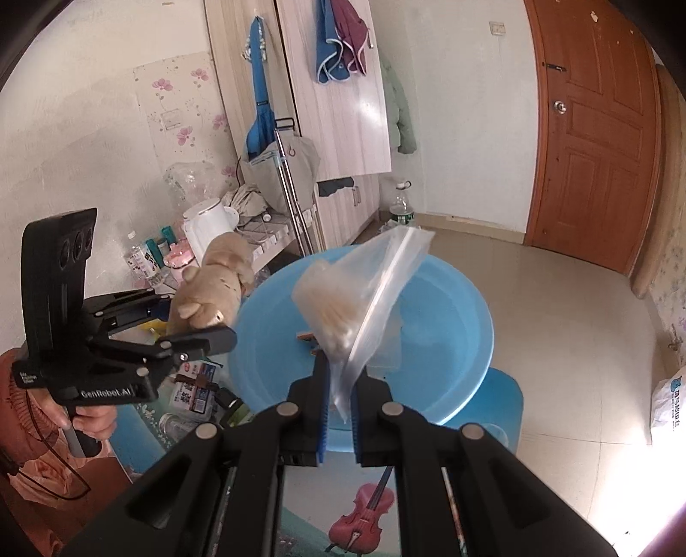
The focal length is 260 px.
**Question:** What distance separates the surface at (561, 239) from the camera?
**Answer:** 116 cm

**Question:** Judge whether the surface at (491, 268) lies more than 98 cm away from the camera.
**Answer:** yes

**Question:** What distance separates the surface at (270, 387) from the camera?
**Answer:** 23 cm

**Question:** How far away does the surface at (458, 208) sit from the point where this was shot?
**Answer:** 146 cm

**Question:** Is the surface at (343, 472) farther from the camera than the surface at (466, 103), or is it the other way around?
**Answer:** the surface at (466, 103)

